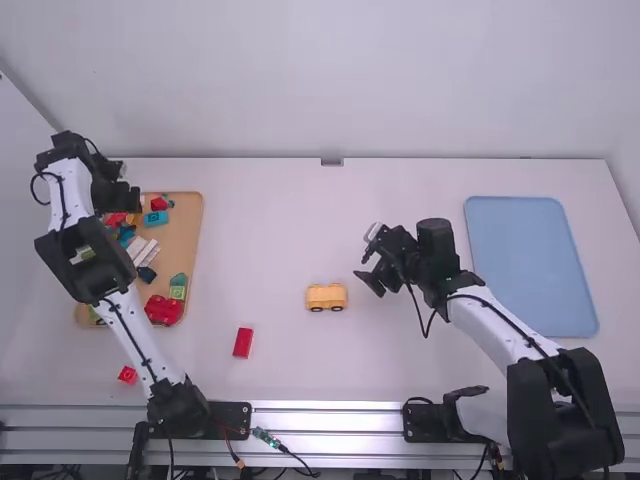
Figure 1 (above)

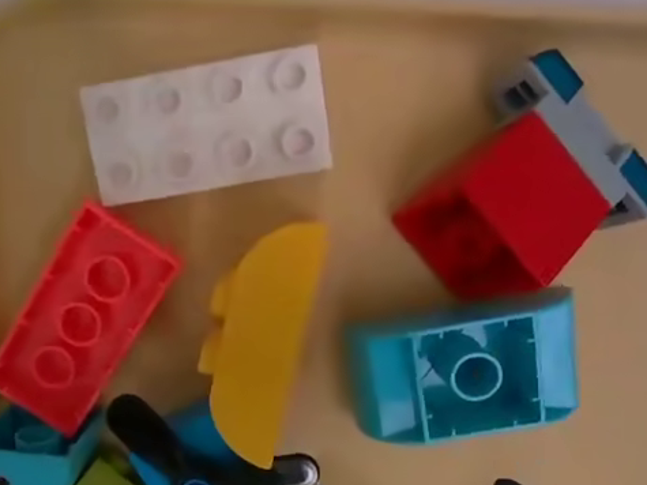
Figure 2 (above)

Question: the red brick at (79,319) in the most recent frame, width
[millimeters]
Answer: 33

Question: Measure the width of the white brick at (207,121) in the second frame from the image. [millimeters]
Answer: 33

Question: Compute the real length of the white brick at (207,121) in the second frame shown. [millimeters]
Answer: 66

